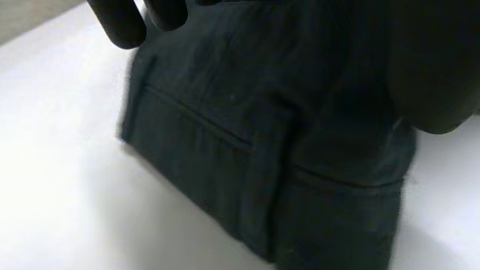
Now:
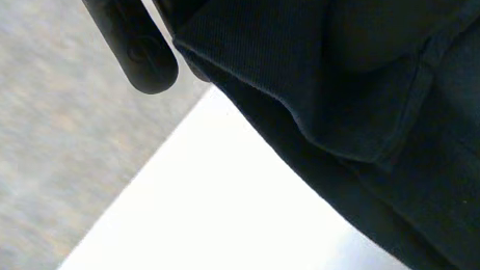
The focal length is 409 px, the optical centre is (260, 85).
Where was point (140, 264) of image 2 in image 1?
out of view
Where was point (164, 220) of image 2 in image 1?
out of view
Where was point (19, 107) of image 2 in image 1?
out of view
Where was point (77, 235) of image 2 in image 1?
out of view
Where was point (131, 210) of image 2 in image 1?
out of view
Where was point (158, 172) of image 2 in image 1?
out of view
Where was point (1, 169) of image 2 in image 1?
out of view
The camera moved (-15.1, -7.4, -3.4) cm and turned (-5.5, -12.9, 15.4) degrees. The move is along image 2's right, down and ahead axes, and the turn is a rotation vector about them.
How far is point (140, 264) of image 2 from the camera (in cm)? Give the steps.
Match in image 1: out of view, so can't triangulate
Depth by eye ≈ 54.4 cm
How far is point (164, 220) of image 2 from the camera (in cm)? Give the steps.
Match in image 1: out of view, so can't triangulate
Depth by eye ≈ 57.3 cm
